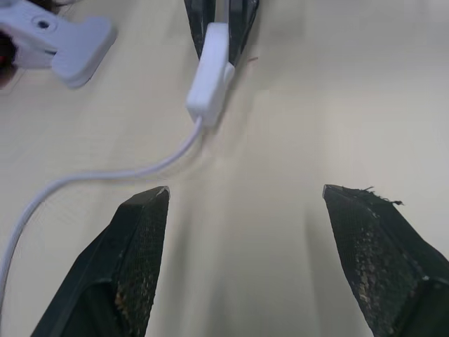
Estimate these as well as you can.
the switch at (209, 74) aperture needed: 21 millimetres
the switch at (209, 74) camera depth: 150 millimetres
